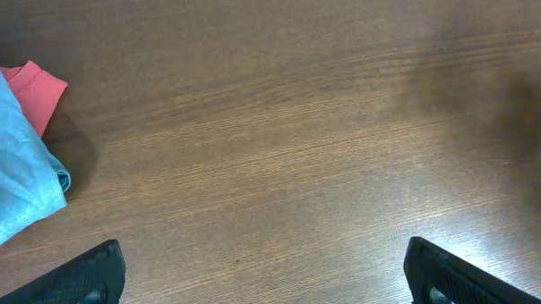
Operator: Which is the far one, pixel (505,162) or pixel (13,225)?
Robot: pixel (505,162)
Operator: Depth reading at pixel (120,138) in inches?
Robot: 12.3
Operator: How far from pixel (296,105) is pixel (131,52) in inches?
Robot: 8.1
